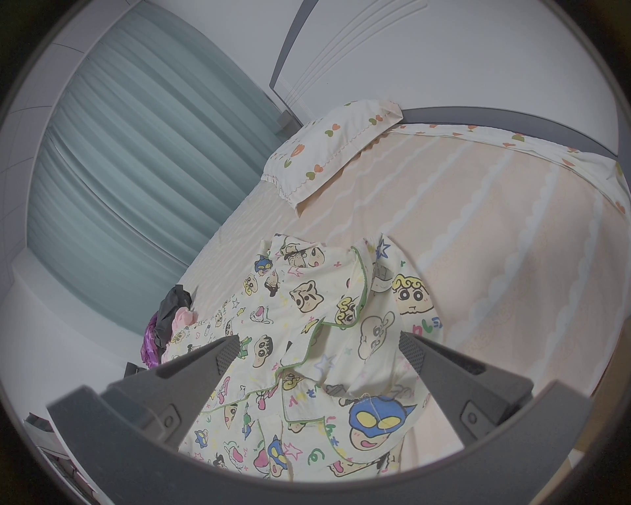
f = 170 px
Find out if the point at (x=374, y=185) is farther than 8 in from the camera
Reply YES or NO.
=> YES
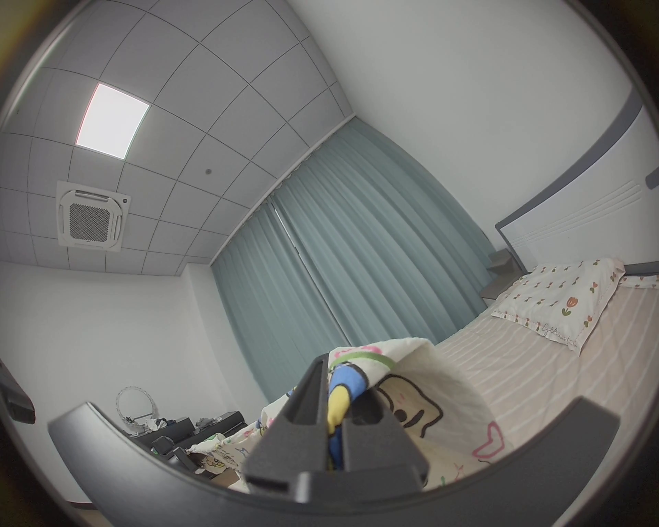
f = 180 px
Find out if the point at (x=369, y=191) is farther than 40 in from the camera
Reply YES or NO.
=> YES
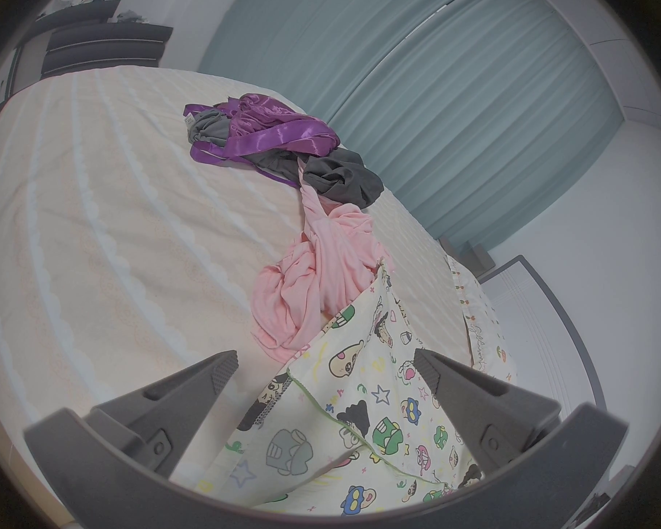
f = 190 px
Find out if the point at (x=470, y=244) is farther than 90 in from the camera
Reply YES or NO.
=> NO
